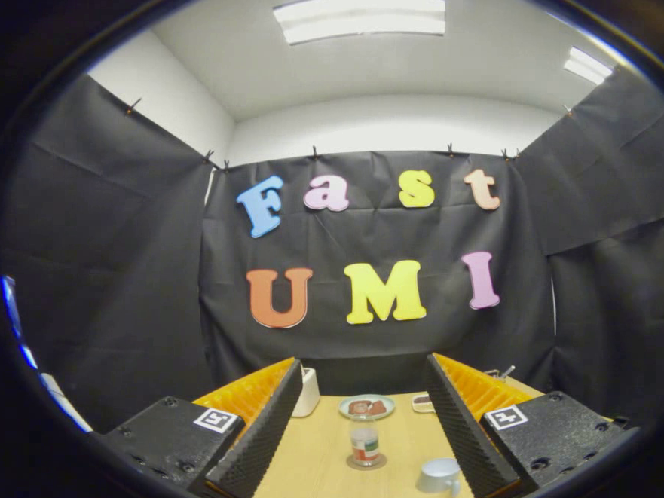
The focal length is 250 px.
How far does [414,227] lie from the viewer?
1192mm

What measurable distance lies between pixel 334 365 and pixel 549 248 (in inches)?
51.93

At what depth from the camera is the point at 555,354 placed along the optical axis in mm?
747

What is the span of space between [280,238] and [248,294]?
358 millimetres

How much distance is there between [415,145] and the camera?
1639 millimetres

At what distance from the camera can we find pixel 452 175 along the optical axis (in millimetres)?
1309

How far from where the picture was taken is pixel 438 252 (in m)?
1.121

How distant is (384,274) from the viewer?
3.615 feet

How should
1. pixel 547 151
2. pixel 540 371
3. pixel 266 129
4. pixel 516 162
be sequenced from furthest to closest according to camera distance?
pixel 266 129 → pixel 516 162 → pixel 547 151 → pixel 540 371

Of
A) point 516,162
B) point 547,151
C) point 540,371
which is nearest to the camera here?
point 540,371

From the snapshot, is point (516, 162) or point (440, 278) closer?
point (440, 278)

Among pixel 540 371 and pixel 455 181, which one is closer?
pixel 540 371

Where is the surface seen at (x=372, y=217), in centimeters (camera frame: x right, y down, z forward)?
(20.4, -18.7, 123.9)

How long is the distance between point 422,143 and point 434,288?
1315 mm

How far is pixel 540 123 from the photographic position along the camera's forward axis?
5.182ft

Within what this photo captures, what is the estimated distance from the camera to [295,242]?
1222 millimetres

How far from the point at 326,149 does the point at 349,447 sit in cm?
173.4

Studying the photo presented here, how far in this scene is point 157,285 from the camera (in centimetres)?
91.6

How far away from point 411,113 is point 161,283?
7.664ft

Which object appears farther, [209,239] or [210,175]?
[210,175]

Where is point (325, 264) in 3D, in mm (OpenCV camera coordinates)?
(-33, 84, 1155)

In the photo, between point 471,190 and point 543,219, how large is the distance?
1.604ft

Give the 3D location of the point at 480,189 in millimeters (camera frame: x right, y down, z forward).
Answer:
(862, -425, 1238)
